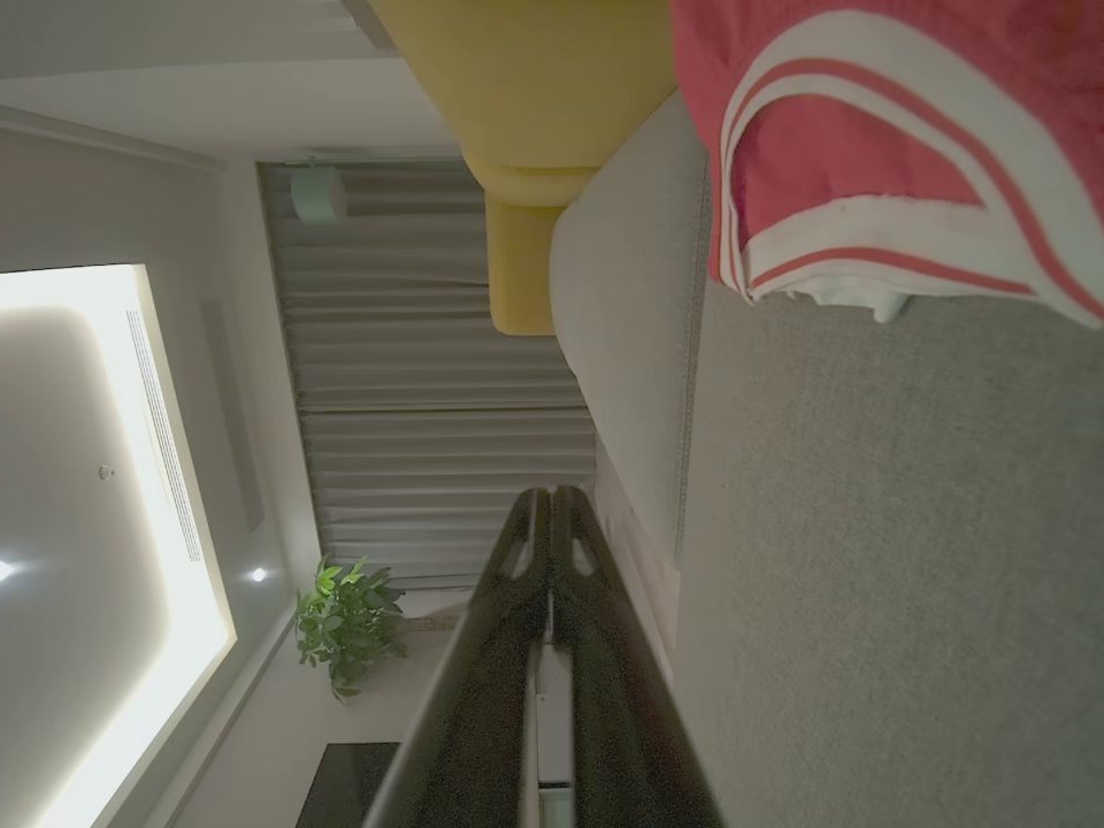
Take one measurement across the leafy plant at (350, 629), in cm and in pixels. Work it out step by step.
Physical span ≈ 59.6 cm
Edge pixels: (295, 634), (396, 625)
Span in the image = √((396 − 295)² + (634 − 625)²) = 101 px
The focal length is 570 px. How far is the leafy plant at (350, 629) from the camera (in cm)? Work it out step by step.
Distance = focal length × physical span ÷ span in the image = 570 × 59.6 ÷ 101 = 336.4 cm
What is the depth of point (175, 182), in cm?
291.0
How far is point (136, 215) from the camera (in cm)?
263.5
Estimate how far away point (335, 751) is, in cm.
284.4
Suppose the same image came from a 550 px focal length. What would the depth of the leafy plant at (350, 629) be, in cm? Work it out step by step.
Distance = focal length × physical span ÷ span in the image = 550 × 59.6 ÷ 101 = 324.6 cm
